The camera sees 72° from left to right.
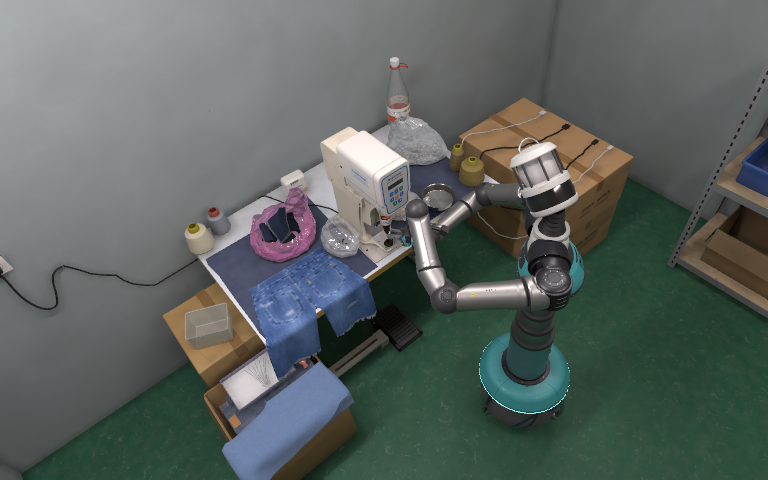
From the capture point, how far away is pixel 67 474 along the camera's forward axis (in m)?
2.45

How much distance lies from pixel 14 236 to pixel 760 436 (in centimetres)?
305.2

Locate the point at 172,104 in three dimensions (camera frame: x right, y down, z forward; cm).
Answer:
(-77.6, -49.7, 194.3)

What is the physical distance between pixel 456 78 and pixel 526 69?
25.12 inches

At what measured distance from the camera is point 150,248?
2232mm

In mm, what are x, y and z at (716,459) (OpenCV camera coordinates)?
(1397, 922, 2226)

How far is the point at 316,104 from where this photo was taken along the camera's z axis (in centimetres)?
237.1

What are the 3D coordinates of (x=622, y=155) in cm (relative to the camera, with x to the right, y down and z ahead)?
(116.7, -41.4, 259.2)

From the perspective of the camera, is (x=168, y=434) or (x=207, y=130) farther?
(x=168, y=434)

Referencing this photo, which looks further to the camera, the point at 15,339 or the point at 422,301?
the point at 422,301

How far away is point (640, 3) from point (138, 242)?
2666 mm

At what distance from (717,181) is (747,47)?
0.64 m

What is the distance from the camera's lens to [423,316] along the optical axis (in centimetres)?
282.4

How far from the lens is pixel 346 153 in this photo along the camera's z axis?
183.7 cm

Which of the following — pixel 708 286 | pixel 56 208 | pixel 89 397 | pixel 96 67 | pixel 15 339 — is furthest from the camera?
pixel 708 286

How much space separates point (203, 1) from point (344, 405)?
1578 mm

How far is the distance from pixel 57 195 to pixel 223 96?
688 millimetres

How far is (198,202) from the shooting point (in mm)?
2258

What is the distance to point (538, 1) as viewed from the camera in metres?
2.97

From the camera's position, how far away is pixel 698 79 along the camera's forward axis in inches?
105.16

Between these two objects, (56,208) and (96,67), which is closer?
(96,67)

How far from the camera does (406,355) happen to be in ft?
8.80

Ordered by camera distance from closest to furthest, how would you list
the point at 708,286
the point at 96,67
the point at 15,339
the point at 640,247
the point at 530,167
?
1. the point at 530,167
2. the point at 96,67
3. the point at 15,339
4. the point at 708,286
5. the point at 640,247
